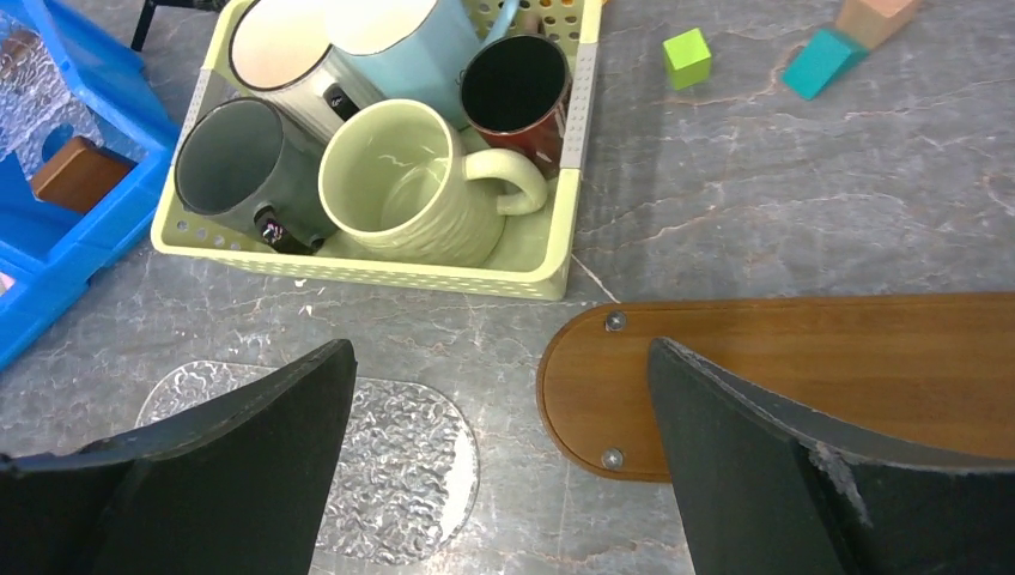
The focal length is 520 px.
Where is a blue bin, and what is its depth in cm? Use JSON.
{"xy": [61, 244], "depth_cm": 42.3}
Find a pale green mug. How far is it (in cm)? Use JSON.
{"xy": [411, 198], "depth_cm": 39.0}
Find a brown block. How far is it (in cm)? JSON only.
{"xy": [864, 29], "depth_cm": 32.0}
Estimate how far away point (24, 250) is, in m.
0.412
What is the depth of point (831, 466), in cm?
6.6
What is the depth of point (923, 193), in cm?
30.2
